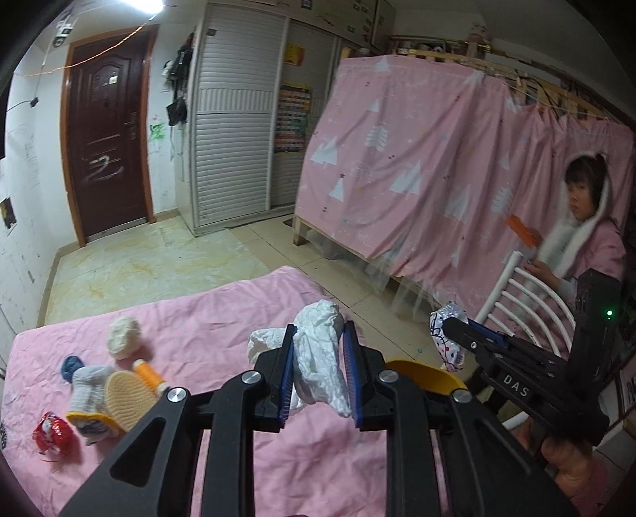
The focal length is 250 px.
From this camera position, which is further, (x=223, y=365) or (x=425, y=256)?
(x=425, y=256)

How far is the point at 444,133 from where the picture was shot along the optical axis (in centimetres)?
100.4

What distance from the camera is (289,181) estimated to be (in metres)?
2.317

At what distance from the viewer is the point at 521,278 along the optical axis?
44.7 cm

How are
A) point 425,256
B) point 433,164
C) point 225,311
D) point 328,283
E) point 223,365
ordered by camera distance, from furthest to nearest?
point 328,283 → point 425,256 → point 433,164 → point 225,311 → point 223,365

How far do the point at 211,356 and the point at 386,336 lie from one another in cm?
119.7

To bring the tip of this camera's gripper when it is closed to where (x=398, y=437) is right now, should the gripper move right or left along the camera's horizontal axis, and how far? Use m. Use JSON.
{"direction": "right", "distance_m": 0.020}

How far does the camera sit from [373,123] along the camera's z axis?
1.249 meters

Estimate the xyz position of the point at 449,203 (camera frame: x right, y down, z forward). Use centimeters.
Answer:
(69.7, -36.0, 114.2)

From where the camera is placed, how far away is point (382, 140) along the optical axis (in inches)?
49.41

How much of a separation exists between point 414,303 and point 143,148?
2.517 m

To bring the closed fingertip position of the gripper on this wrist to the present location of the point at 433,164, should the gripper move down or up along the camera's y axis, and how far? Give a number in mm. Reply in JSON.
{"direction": "up", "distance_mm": 588}

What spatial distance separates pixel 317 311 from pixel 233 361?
7.26 inches

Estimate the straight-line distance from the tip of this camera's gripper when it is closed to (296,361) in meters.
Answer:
0.034

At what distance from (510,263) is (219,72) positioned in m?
2.019

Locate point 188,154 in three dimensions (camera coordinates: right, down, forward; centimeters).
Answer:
(-96.9, -86.4, 147.4)

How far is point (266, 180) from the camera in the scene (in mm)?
2077

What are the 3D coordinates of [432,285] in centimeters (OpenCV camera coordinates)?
(59.4, 7.5, 118.2)

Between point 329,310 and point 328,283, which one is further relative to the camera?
point 328,283

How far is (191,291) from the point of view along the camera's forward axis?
54.00 inches

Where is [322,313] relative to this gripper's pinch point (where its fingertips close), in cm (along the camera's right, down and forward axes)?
(0.2, -1.4, -1.2)

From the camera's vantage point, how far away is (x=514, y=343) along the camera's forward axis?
0.543ft

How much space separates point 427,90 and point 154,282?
2048mm

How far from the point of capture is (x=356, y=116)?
1.307 m

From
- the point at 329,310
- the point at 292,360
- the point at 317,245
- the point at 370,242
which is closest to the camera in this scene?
the point at 292,360

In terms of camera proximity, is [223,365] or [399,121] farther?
[399,121]

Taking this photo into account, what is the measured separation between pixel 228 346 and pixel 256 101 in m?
1.990
